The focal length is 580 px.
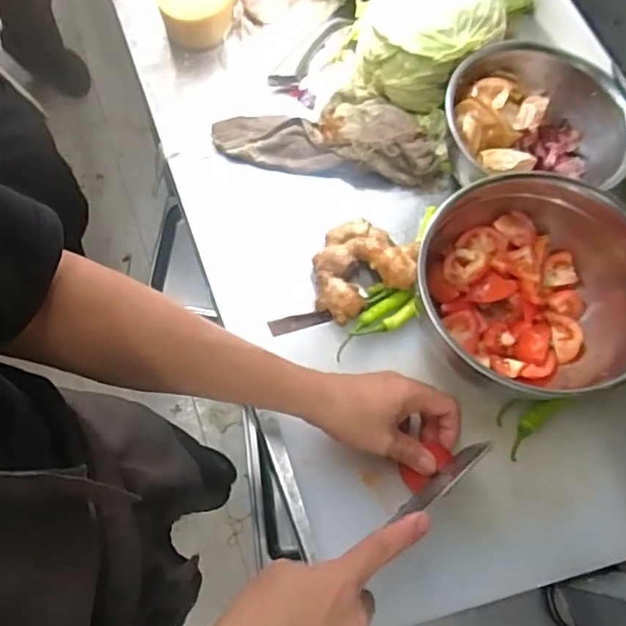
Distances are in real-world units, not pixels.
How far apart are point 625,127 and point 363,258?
0.301m

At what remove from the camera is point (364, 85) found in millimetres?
740

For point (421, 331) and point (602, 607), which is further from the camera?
point (421, 331)

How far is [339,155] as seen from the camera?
2.310 ft

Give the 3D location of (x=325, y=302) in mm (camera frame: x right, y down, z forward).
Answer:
(9, -10, 636)

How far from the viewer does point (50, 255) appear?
36.7 centimetres

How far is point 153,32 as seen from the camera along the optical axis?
787 mm

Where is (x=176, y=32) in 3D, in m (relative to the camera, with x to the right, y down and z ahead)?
(-0.185, -0.367, 0.756)

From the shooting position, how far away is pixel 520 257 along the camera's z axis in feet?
2.022

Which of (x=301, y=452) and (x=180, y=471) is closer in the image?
(x=301, y=452)

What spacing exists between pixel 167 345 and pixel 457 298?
0.333 metres

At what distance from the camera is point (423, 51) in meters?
0.656

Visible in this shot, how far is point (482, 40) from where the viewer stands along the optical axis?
66.3 cm

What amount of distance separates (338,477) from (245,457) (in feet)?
3.182

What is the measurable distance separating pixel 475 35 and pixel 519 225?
0.692 ft

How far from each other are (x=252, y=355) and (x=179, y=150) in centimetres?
37.6

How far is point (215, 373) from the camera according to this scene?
0.456 m

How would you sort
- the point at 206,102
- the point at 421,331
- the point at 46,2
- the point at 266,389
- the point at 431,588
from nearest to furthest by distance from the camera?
the point at 266,389 < the point at 431,588 < the point at 421,331 < the point at 206,102 < the point at 46,2

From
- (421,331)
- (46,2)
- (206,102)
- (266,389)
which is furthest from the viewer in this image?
(46,2)

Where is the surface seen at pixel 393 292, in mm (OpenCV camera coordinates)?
(82, -20, 651)

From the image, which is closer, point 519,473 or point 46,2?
point 519,473

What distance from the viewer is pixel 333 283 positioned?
0.637m

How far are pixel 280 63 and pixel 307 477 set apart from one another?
1.693 feet
